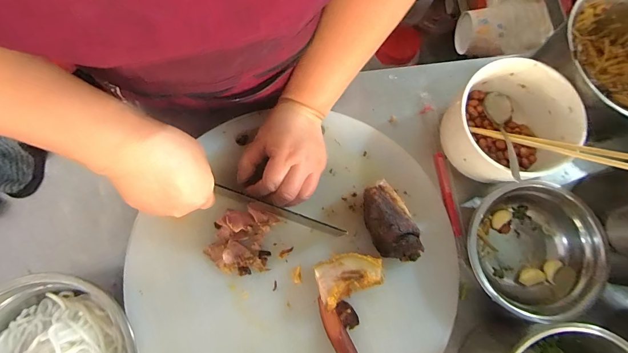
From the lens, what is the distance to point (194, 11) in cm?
15.9

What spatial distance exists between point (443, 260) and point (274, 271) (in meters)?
0.202

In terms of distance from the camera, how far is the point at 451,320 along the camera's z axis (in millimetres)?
385

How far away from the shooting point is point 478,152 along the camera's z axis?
352 mm

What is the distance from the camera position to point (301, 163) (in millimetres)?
350

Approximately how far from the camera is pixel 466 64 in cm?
48.9

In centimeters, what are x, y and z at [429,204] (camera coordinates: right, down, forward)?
(14.6, 3.5, 41.7)

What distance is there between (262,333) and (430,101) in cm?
36.3

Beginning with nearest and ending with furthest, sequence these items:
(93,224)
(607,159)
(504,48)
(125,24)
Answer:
(125,24), (607,159), (93,224), (504,48)

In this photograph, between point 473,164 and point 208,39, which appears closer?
point 208,39

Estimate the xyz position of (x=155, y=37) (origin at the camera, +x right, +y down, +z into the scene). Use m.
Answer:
(-0.080, -0.070, 0.167)

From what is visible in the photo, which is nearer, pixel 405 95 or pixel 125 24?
pixel 125 24

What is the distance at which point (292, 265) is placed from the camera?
391 mm

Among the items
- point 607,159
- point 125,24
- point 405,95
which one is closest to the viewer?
point 125,24

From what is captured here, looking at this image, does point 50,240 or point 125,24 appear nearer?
point 125,24

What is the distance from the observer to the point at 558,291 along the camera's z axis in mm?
398

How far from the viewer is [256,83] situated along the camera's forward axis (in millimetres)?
356

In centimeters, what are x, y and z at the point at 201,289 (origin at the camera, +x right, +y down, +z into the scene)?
(-13.0, 13.0, 38.3)

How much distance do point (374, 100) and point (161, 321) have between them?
0.382 metres

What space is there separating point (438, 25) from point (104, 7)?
1337 millimetres

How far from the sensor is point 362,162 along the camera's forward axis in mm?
423

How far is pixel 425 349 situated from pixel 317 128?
28.2cm

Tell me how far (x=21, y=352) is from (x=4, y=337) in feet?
0.084
